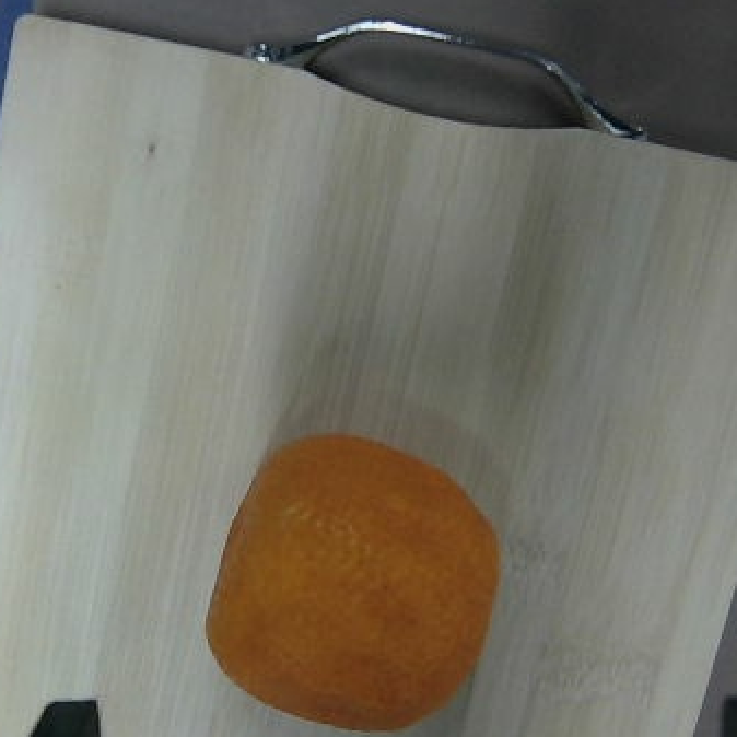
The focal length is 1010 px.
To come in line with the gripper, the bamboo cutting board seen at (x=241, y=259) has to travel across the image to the right.
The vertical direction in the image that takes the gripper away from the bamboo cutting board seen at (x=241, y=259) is down.
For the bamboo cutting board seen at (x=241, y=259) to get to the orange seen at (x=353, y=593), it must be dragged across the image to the right.
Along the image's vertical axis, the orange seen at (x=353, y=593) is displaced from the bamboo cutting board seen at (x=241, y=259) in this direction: down.
